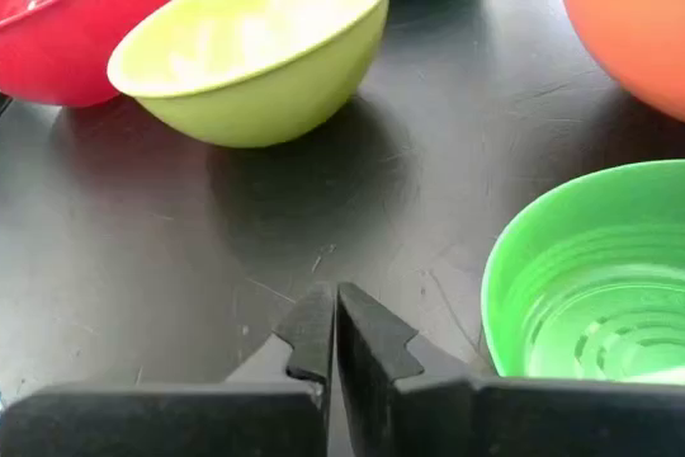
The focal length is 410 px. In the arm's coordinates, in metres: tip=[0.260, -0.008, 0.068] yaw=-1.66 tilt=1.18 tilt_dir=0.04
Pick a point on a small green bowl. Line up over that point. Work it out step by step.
Small green bowl: at (596, 298)
Spot straight below the gripper: (362, 388)
Error right in the picture ~ 0.084 m
Error up in the picture ~ 0.018 m
Picture right, in the arm's axes = (cos(yaw), sin(yaw)) = (cos(-1.66), sin(-1.66)) = (-0.089, -0.996)
Picture up, in the arm's axes = (-sin(yaw), cos(yaw)) = (0.996, -0.089)
Move = error right * picture right + error up * picture up = 0.084 * (-0.089, -0.996) + 0.018 * (0.996, -0.089) = (0.010, -0.085) m
New position = tip + move = (0.260, -0.008) + (0.010, -0.085) = (0.270, -0.093) m
Length of the move = sqrt(0.010**2 + (-0.085)**2) = 0.086 m
Lined up to begin with (within 0.02 m)? 0.086 >= 0.02, so no
